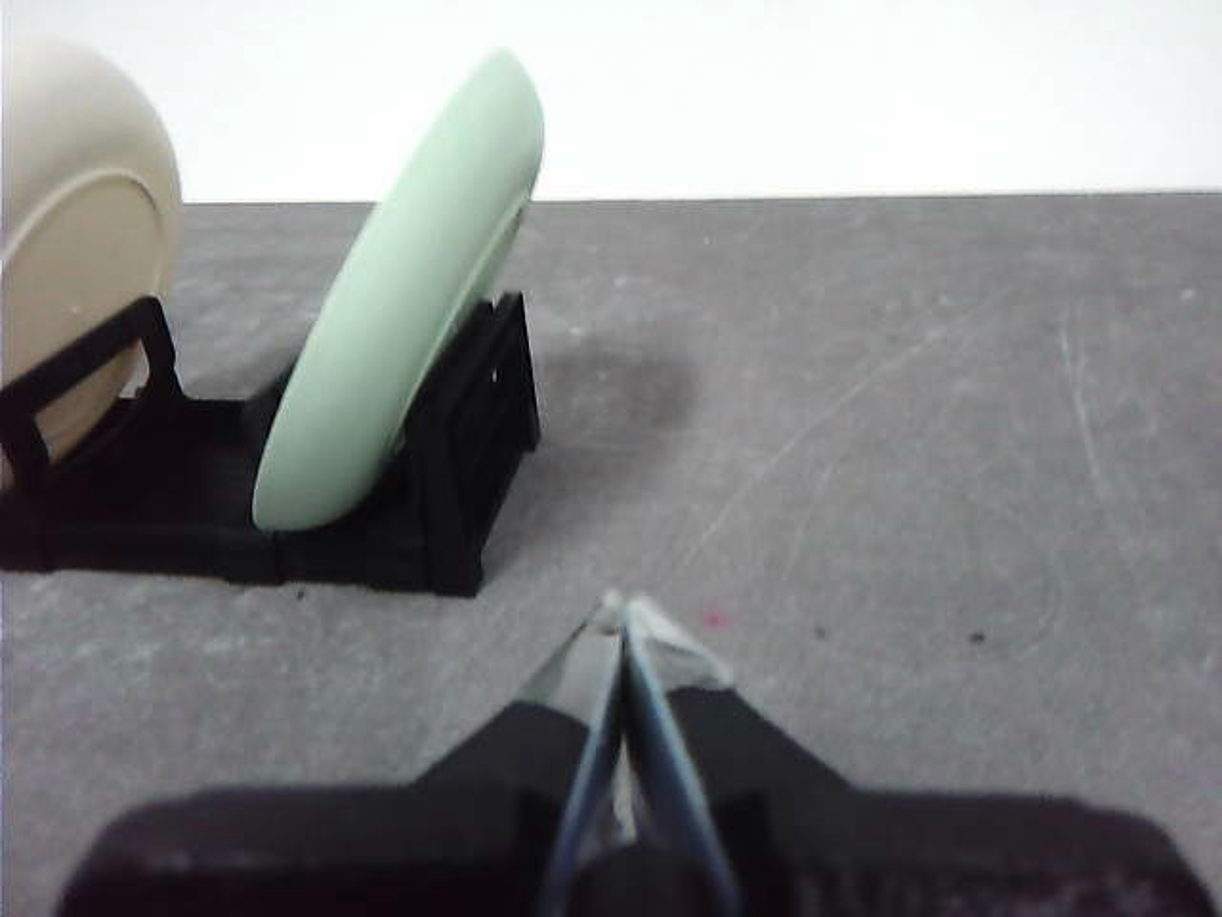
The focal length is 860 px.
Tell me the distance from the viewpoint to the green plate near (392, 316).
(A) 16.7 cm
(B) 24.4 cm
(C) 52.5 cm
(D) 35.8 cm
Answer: B
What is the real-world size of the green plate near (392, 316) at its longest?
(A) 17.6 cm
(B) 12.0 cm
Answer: A
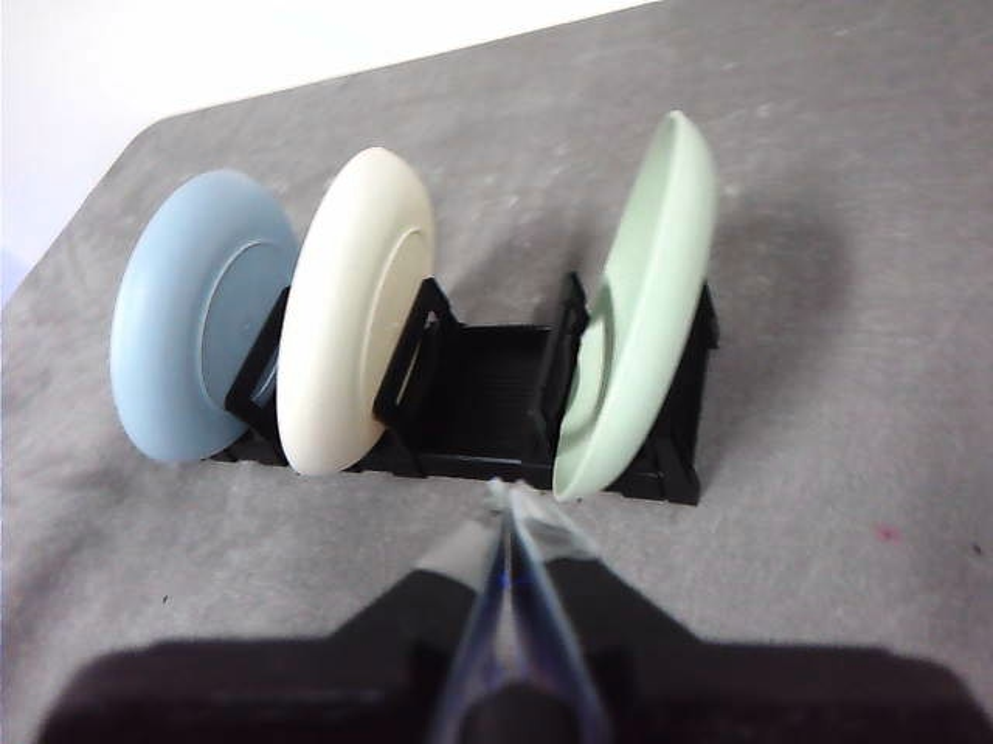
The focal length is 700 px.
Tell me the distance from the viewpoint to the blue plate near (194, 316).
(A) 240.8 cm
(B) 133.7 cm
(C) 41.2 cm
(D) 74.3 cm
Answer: C
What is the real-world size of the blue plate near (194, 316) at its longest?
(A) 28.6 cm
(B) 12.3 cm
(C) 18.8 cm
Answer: C
